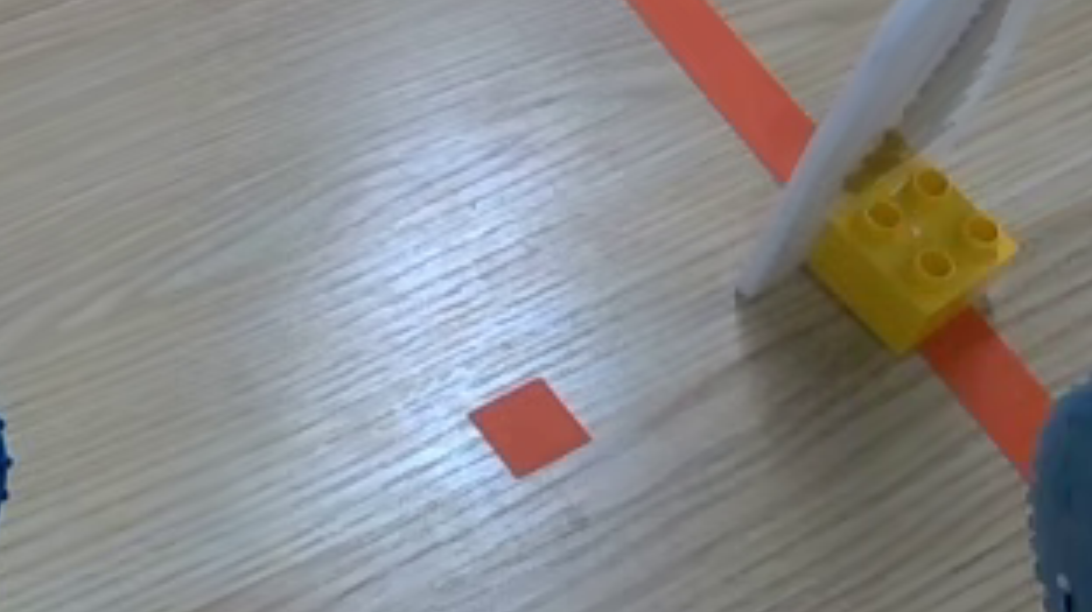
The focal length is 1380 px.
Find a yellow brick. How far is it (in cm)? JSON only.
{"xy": [908, 253], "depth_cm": 30.6}
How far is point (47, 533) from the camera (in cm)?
29.1
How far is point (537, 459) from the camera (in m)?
0.302
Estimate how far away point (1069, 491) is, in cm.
10.1
